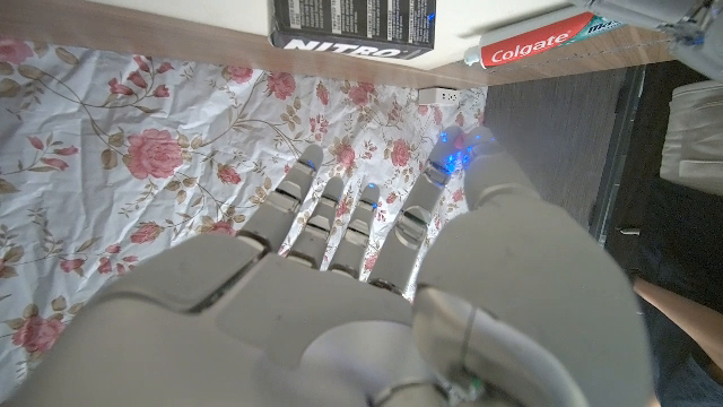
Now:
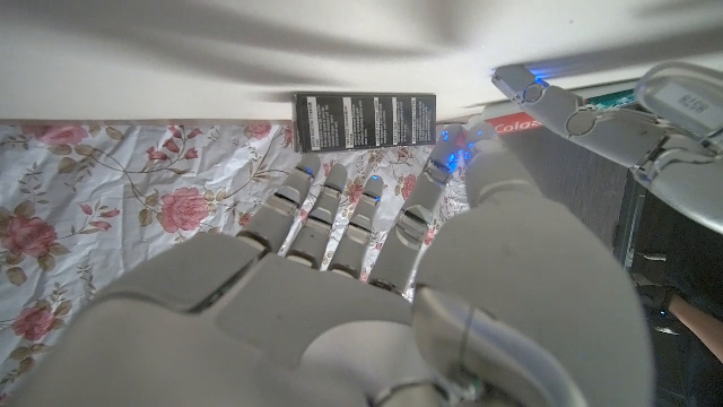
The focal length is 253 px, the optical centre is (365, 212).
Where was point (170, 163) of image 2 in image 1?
[136, 99]
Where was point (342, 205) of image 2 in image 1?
[332, 167]
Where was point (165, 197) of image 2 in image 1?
[132, 138]
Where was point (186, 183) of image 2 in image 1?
[157, 125]
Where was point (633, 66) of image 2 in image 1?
out of view
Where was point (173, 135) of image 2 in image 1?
[139, 67]
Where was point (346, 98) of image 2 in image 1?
out of view
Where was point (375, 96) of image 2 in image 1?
out of view
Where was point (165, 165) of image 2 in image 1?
[131, 101]
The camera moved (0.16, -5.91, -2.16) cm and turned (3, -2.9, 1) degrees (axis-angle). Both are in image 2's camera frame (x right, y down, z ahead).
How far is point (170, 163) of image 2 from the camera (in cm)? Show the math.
In image 1: (136, 99)
Lens distortion: small, but non-square pixels can throw off triangulation
Estimated depth ≈ 46.4 cm
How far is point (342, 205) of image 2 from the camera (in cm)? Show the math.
In image 1: (332, 167)
Lens distortion: small
Without the rotation = (332, 167) rotated by (-3, 2.9, -1) degrees = (345, 181)
Shift in y = 181 - 205 = -24 px
Pixels from centre = 181 - 212 = -31 px
Depth = (focal length × move down - pixels from centre × move ahead) / shift = (253 × (-5.91) - (-31) × (-2.16)) / (-24) = (-1495.23 - 66.96) / (-24) = -1562.19 / (-24) = 65.1 cm
